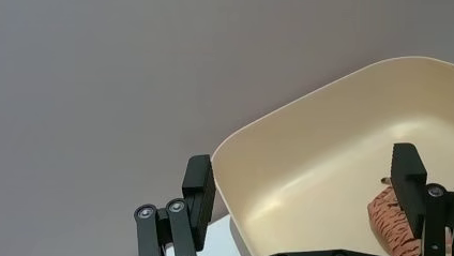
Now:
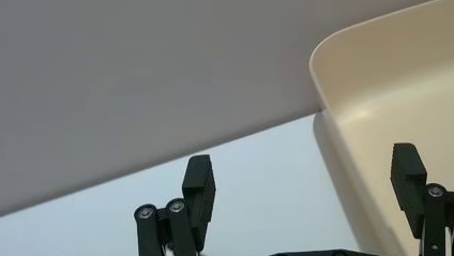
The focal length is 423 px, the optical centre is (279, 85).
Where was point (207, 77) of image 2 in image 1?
[118, 198]
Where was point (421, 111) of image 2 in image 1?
[325, 191]
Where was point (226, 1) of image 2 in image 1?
[124, 124]
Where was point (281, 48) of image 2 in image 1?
[185, 158]
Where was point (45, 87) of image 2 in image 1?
out of view
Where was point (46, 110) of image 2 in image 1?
out of view
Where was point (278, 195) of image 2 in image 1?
out of view
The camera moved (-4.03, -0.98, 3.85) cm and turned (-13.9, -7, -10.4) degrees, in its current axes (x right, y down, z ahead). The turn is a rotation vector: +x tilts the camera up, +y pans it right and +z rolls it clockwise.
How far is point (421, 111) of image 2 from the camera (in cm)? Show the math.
Same point in image 1: (325, 191)
Lens distortion: small
Corrected for the turn = (325, 191) rotated by (13.9, 7, 10.4) degrees = (365, 99)
Disparity in x = 365 - 421 = -56 px
Pixels from centre = 365 - 279 = 86 px
Depth = (focal length · move right - pixels from centre · move ahead) / disparity = (423 · (-4.03) - 86 · 3.85) / (-56) = (-1704.69 - 331.1) / (-56) = -2035.79 / (-56) = 36.4 cm
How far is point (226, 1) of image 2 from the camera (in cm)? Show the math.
Same point in image 1: (124, 124)
Lens distortion: small
Corrected for the turn = (124, 124) rotated by (13.9, 7, 10.4) degrees = (183, -2)
Disparity in x = 183 - 226 = -43 px
Pixels from centre = 183 - 279 = -96 px
Depth = (focal length · move right - pixels from centre · move ahead) / disparity = (423 · (-4.03) - (-96) · 3.85) / (-43) = (-1704.69 - (-369.6)) / (-43) = -1335.09 / (-43) = 31.0 cm
